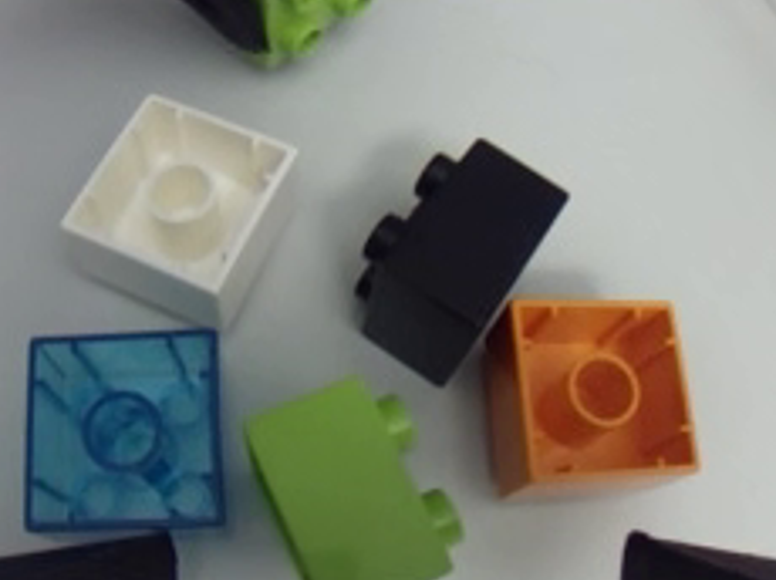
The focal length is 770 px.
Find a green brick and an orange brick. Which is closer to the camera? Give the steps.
Green brick: pixel (355, 500), depth: about 10.6 cm
Orange brick: pixel (598, 389), depth: about 13.5 cm
Comparison: 10.6 < 13.5
Closer to the camera: green brick
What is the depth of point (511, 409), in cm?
13.1
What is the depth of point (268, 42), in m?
0.15
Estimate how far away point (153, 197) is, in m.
0.13
